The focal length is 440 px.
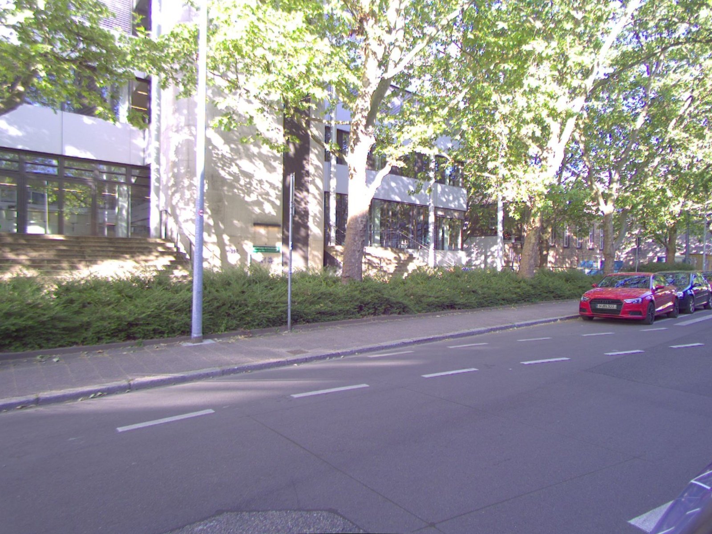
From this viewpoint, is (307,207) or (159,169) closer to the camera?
(159,169)

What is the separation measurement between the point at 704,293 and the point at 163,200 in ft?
66.1

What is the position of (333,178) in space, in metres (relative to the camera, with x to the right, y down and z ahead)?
(-1.11, -4.13, 21.37)

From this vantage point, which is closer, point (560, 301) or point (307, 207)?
point (560, 301)

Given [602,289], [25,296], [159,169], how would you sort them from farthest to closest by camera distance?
[159,169], [602,289], [25,296]

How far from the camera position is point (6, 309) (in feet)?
21.6

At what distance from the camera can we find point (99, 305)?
7.70 meters

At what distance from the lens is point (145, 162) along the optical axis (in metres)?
19.2

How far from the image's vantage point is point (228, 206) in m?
16.9

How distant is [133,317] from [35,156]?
1809 cm

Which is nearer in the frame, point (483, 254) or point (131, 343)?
point (131, 343)

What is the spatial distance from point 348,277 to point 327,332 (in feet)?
8.58

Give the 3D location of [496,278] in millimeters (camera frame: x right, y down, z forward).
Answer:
(5092, 408, 16036)

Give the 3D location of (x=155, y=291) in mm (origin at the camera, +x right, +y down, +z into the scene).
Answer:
(-3808, 450, 8372)

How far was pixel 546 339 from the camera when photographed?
929cm

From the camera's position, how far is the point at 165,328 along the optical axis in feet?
25.9

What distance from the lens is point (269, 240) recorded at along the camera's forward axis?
18.1m

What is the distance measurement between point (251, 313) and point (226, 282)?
1.52 meters

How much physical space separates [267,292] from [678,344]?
8.32 metres

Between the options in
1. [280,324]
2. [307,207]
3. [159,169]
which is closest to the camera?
[280,324]

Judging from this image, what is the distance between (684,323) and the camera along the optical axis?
11828 millimetres

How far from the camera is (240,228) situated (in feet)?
56.7

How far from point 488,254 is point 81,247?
121 feet
